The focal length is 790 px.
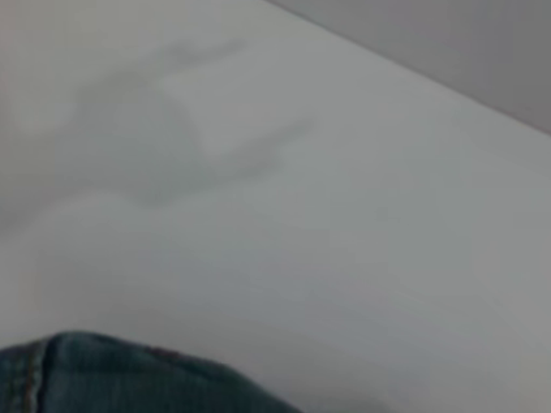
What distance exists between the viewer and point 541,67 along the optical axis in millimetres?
334

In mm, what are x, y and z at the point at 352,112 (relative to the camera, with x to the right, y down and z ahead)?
(36, -44, 370)

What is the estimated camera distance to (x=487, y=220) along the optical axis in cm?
32.2

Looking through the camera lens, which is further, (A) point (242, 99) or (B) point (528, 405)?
(A) point (242, 99)

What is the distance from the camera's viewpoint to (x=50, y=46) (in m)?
0.417

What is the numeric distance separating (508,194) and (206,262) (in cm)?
13.0

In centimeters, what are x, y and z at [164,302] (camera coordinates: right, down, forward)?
(-4.2, 3.7, 30.6)

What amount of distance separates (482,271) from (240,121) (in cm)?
13.4

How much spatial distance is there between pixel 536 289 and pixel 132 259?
158mm

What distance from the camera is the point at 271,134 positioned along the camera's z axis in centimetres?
36.3

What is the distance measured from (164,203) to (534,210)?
0.156 metres

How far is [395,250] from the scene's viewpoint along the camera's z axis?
1.033 feet

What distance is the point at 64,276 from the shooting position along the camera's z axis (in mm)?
317

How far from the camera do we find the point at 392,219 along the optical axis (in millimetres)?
326

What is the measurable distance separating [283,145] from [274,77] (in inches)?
1.90

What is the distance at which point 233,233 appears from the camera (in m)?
0.326

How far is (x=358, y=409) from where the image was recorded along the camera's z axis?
0.890 feet

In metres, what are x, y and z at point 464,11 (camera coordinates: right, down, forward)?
(0.084, -0.087, 0.344)

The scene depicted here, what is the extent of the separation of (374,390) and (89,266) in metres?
0.124
